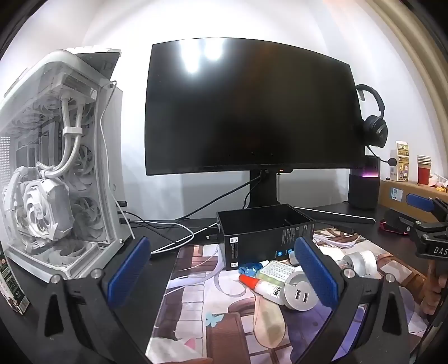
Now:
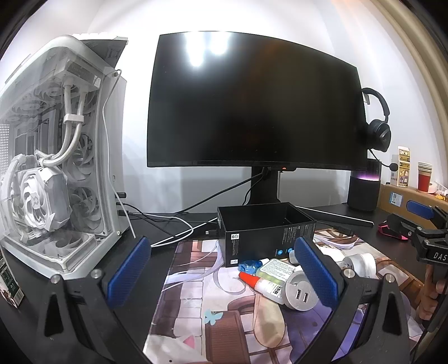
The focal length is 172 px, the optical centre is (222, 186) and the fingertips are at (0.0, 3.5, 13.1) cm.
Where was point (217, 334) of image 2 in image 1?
[218, 335]
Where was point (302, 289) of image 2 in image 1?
[301, 289]
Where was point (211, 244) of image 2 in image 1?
[212, 248]
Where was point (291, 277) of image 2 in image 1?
[289, 277]
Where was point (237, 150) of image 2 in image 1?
[234, 155]
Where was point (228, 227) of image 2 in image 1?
[227, 231]
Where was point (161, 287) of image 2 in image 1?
[163, 291]
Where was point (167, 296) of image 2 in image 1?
[169, 300]
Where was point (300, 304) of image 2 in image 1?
[300, 304]
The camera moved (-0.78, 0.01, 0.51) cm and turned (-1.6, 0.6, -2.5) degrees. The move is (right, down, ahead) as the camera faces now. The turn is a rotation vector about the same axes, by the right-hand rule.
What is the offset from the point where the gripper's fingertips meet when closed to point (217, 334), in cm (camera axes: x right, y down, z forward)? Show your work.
In image 1: (218, 335)
Lens distortion: too large to triangulate
Depth ~ 14.1 cm
Right of the camera ~ -0.6 cm
Down from the camera ~ 16.8 cm
Offset = (right, down, depth) - fingertips = (-0.6, 16.8, 14.1) - (0.0, 3.5, 13.1) = (-0.6, 13.3, 1.0) cm
Between the fingers? no
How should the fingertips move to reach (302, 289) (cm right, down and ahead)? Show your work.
In image 1: (301, 289)
Lens distortion: too large to triangulate
Depth ~ 18.1 cm
Right of the camera ~ 10.7 cm
Down from the camera ~ 13.8 cm
Offset = (right, down, depth) - fingertips = (10.7, 13.8, 18.1) - (0.0, 3.5, 13.1) = (10.7, 10.3, 5.0) cm
Between the fingers? no
